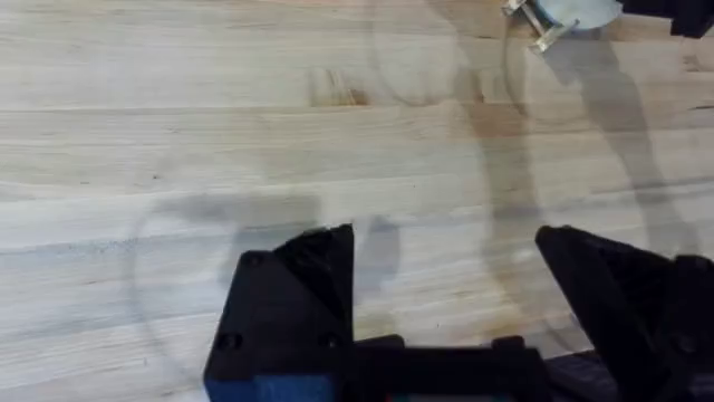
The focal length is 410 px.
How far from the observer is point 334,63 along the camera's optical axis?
0.497 metres

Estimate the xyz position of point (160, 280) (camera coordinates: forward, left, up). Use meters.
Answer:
(0.440, 0.210, -0.082)

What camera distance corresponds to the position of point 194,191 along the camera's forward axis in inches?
17.77

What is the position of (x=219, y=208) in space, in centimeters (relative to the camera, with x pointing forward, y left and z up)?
(45.8, 15.2, -0.4)

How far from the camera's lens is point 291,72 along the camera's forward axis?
1.585ft

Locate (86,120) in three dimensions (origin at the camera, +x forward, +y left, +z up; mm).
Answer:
(426, 280, 89)

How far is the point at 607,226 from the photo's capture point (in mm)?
598

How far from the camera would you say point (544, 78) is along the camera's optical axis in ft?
1.891

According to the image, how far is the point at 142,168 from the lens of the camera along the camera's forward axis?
43.8cm

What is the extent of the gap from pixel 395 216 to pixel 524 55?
29.7 centimetres

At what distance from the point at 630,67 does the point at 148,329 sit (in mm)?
749

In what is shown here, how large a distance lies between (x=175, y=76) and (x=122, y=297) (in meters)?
0.245

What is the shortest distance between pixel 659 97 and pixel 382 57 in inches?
17.94

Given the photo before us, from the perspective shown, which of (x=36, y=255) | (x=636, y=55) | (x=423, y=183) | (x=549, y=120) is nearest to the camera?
(x=36, y=255)

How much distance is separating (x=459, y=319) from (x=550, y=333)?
5.71 inches

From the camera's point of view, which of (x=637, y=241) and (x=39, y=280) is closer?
(x=39, y=280)

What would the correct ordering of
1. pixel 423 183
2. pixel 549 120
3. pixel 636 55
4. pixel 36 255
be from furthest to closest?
pixel 636 55 → pixel 549 120 → pixel 423 183 → pixel 36 255

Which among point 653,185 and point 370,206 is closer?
point 370,206

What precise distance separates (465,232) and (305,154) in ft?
0.767

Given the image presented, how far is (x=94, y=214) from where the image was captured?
1.395 ft

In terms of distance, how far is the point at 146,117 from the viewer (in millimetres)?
441

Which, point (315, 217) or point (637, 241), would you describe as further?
point (637, 241)

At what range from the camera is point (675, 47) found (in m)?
0.642
